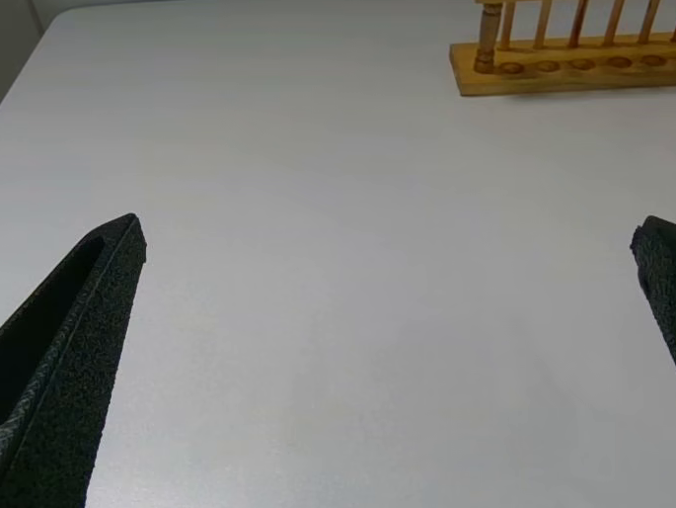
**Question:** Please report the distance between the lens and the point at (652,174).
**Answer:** Looks like 0.435m.

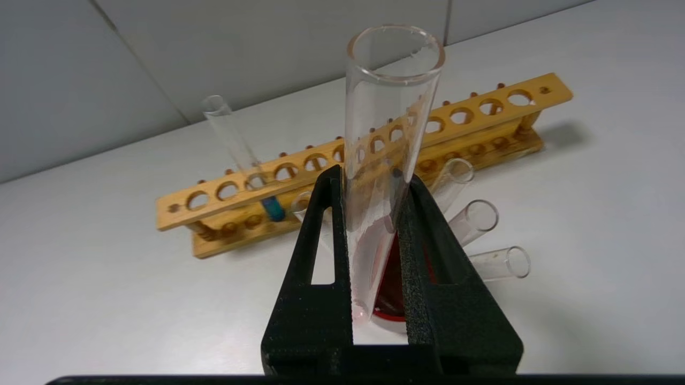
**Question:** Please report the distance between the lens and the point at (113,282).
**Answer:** Looks like 0.403m.

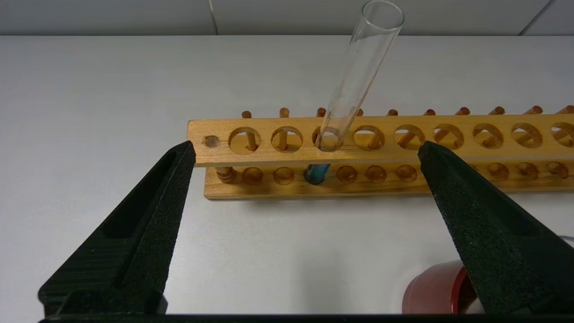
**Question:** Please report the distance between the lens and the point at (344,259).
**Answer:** Looks like 0.257m.

